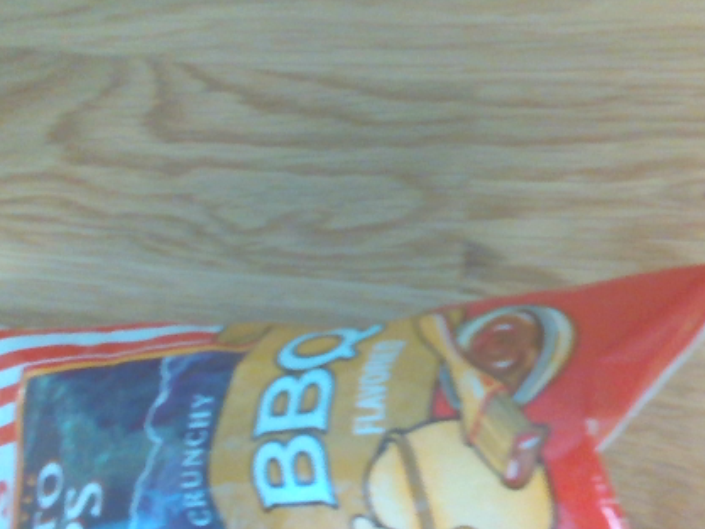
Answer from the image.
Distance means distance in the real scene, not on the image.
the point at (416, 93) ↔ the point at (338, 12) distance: 29 millimetres
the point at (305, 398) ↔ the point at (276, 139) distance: 109 millimetres
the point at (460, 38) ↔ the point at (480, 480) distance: 142 millimetres
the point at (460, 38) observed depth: 250 millimetres
